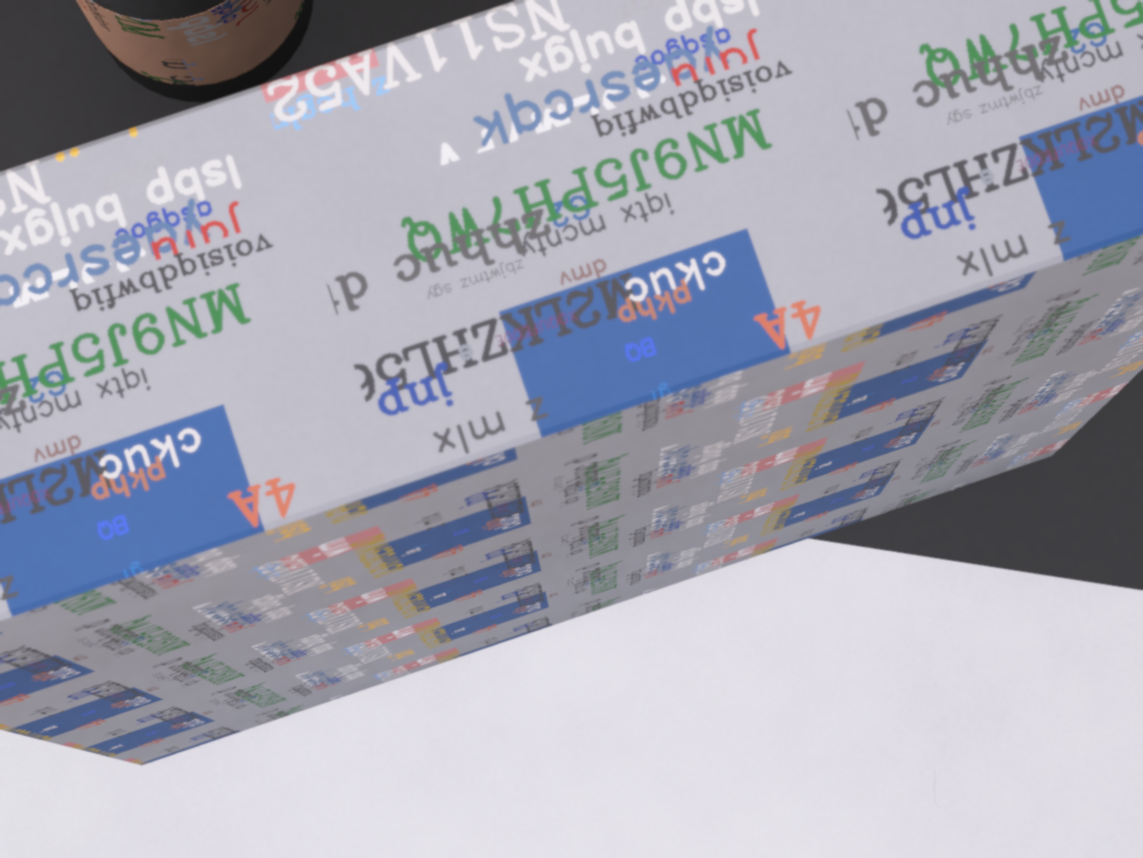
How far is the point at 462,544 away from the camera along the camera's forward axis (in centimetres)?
46.0

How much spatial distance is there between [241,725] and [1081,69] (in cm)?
29.8

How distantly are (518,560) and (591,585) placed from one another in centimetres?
8.7

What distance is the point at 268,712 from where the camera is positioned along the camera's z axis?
2.041 feet

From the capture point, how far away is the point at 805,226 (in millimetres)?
384

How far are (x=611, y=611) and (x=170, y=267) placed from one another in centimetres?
27.8

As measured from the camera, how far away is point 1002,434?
571 millimetres

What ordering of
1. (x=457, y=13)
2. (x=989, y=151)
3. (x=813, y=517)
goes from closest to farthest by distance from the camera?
(x=989, y=151) → (x=813, y=517) → (x=457, y=13)

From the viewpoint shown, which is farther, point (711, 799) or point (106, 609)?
point (711, 799)

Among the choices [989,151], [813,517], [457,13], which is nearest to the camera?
[989,151]

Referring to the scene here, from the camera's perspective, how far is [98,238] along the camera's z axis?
38.5 centimetres

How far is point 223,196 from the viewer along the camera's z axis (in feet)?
1.27

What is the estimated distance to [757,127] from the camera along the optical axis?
38.7 cm

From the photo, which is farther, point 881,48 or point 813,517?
point 813,517

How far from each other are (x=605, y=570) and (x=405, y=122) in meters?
0.20

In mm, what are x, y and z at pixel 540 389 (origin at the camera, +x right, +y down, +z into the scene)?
(-4, -5, 382)

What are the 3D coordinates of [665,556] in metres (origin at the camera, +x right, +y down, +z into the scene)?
(0.018, 0.025, 0.582)

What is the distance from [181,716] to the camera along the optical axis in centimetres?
57.0

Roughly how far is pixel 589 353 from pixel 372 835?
11.07 inches

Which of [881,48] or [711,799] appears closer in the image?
[881,48]

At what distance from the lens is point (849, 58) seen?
1.272ft

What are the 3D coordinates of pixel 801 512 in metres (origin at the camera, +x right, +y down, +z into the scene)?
(0.045, 0.016, 0.588)
